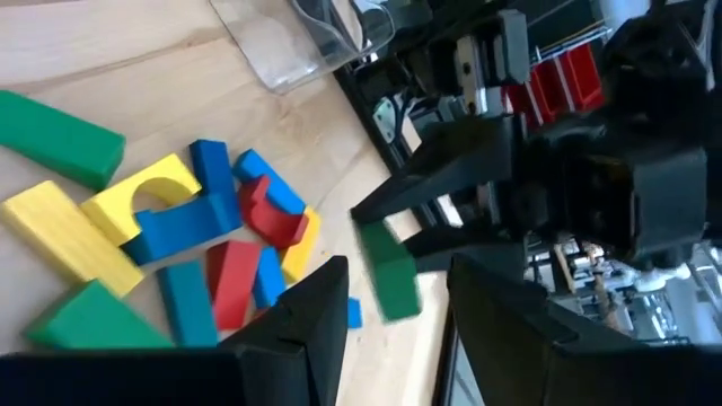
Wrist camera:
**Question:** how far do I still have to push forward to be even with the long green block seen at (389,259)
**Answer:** About 0.021 metres.

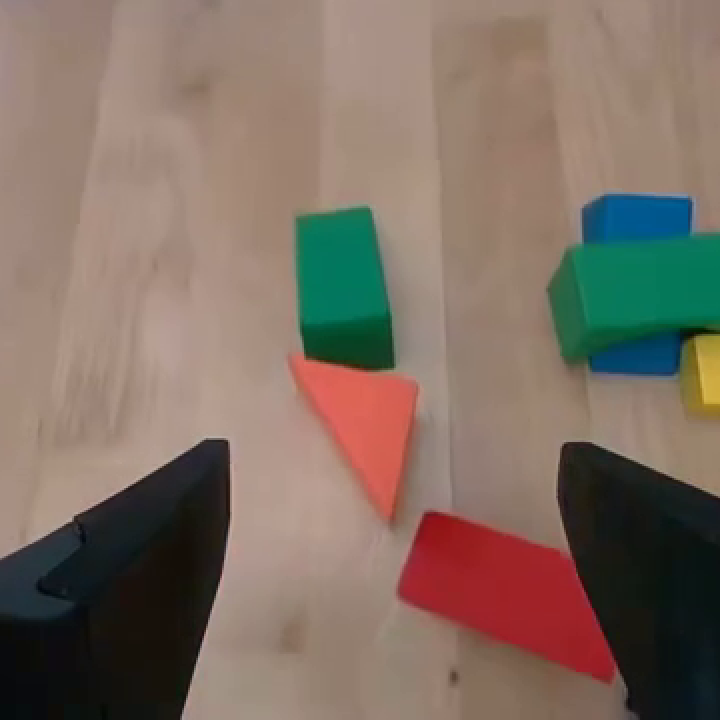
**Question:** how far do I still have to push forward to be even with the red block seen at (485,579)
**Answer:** About 0.063 metres.

